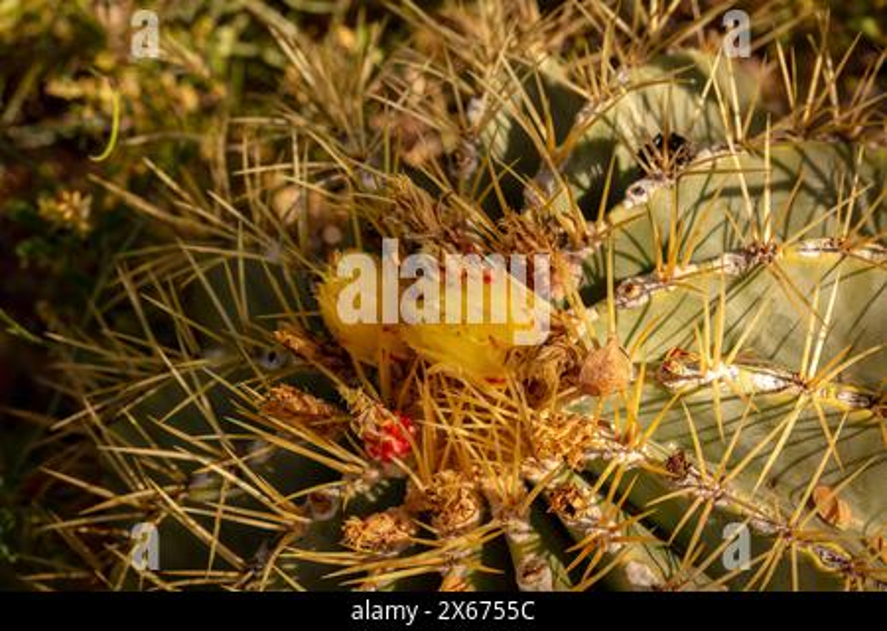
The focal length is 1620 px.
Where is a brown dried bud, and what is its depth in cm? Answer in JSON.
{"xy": [379, 531], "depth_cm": 52.5}
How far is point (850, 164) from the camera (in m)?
0.590
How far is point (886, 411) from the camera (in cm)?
53.5
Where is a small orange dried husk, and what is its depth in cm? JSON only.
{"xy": [606, 369], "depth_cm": 50.7}
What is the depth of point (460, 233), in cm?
54.9
